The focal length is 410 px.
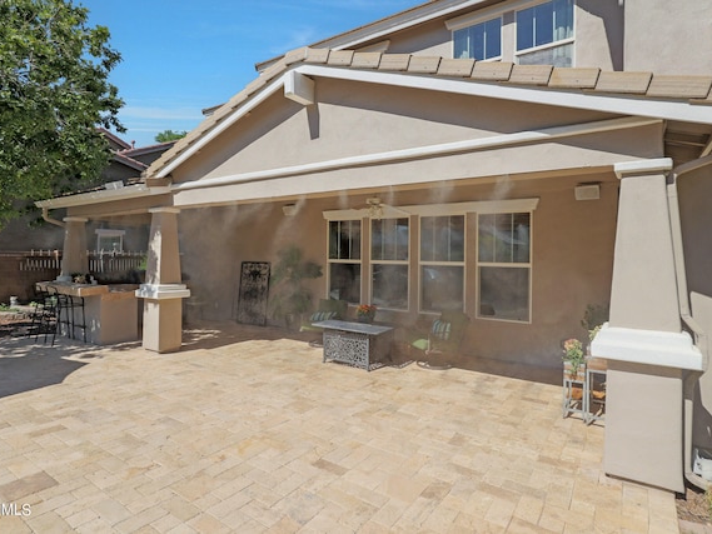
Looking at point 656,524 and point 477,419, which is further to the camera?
point 477,419

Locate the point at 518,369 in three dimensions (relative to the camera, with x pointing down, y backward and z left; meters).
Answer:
(1.83, -7.43, -2.90)

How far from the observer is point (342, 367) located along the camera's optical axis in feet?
24.5

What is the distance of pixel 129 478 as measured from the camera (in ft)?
11.9

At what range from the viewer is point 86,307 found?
30.2 ft

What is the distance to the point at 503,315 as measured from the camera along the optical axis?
8035 mm

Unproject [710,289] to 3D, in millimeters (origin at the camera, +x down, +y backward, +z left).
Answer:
(232, -4346, -3632)

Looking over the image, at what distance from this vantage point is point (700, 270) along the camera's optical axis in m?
4.41

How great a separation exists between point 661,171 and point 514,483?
3.07 meters

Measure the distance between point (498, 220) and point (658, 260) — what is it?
4442mm

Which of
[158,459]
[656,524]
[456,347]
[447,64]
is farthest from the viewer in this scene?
[456,347]

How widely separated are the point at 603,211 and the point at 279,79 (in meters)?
5.66

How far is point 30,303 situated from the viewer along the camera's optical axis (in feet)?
43.6

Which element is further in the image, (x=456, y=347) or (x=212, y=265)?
(x=212, y=265)

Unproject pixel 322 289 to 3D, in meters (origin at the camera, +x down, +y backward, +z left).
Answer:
(0.58, -10.51, 0.88)

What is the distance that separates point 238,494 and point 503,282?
625 centimetres

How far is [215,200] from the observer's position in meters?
7.28

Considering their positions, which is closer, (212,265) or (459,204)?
(459,204)

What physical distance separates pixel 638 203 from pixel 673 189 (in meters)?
0.50

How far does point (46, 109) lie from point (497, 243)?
9.31 metres

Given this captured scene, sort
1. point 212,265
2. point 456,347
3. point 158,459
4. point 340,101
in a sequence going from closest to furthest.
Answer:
point 158,459 → point 340,101 → point 456,347 → point 212,265

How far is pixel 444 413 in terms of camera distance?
5.34 meters

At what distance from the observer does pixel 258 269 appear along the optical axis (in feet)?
40.1
